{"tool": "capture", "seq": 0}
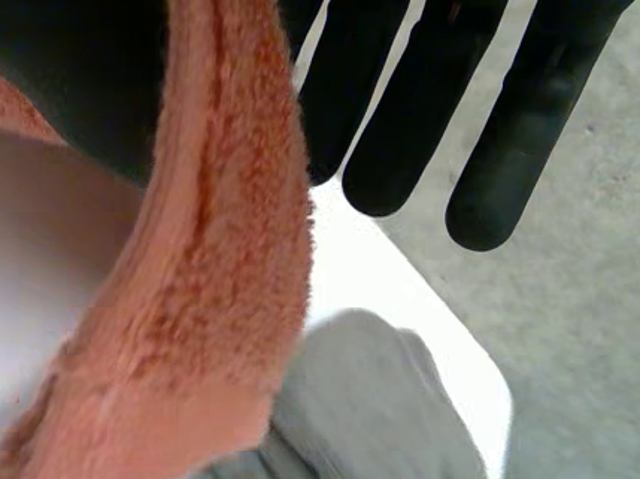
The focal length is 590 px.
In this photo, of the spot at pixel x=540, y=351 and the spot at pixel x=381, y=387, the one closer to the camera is the spot at pixel x=381, y=387.
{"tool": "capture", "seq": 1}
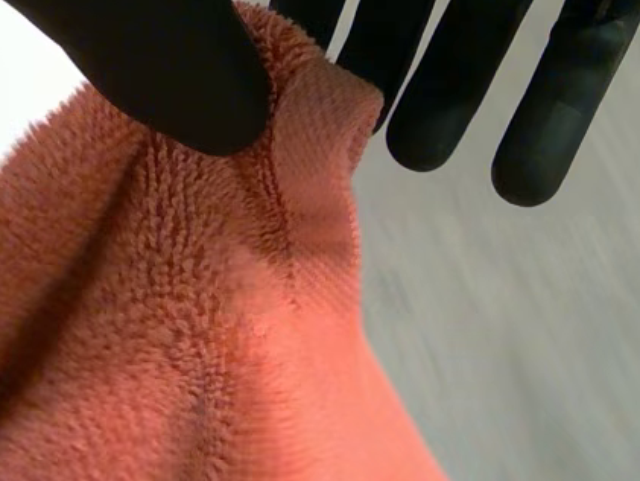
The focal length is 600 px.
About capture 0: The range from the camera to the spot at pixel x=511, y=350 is 70.6 centimeters.
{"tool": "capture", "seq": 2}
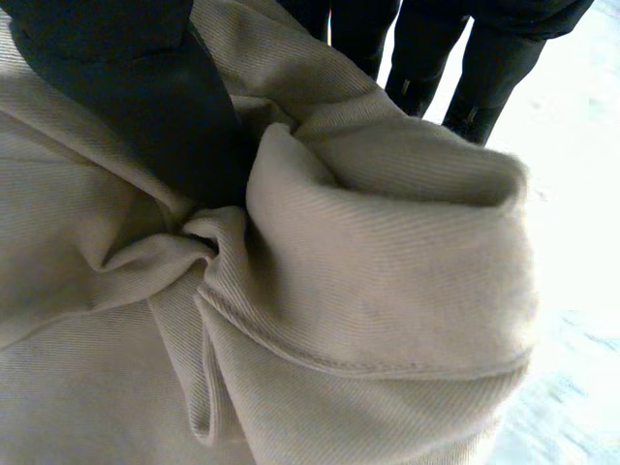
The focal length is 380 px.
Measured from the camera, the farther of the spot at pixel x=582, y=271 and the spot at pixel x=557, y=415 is the spot at pixel x=582, y=271.
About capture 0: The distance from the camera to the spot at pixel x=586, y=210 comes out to 62.4 centimeters.
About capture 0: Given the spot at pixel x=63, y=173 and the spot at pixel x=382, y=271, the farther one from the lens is the spot at pixel x=382, y=271.
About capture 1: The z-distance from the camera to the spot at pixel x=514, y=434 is 55.6 centimeters.
